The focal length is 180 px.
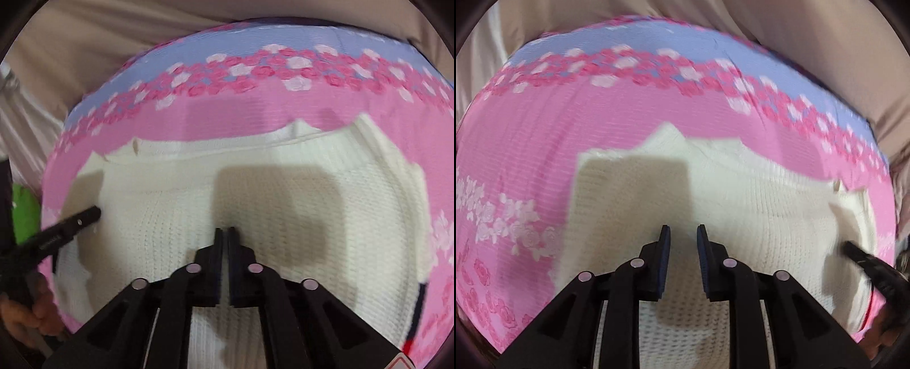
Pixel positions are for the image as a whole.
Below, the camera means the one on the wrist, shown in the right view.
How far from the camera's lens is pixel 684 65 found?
23.9 cm

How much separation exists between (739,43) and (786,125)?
1.000 feet

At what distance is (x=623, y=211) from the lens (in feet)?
0.452

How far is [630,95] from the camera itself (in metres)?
0.197

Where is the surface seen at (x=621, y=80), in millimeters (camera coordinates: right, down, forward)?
(-87, -150, 206)

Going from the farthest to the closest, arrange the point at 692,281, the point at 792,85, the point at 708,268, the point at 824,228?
the point at 792,85, the point at 824,228, the point at 692,281, the point at 708,268

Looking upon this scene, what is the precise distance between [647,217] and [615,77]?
20.7 centimetres

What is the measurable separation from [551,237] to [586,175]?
71mm

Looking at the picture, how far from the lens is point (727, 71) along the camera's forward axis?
0.829 feet

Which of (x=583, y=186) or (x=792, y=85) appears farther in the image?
(x=792, y=85)

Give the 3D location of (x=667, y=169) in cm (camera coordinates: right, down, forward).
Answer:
(-1.3, -1.4, 16.1)

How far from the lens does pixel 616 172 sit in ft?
0.494

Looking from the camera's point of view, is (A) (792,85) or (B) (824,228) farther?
(A) (792,85)

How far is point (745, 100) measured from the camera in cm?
23.0

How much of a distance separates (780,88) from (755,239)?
0.308 metres

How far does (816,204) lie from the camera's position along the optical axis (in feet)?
0.584

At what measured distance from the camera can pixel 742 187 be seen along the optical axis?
168 millimetres
